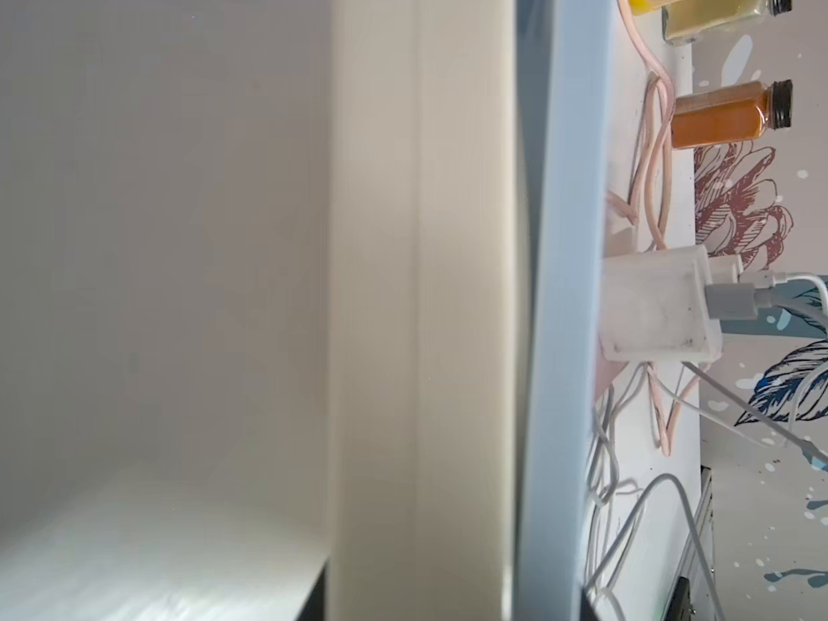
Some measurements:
Ignoring left-right and up-down, how far ahead of the fingers along the tool axis is the white charger block @ (656,325)? Measure in meters.
0.14 metres
Compute the lateral displacement of the white charger block @ (656,325) from the center of the fingertips. Measure in meters.
0.12 metres right
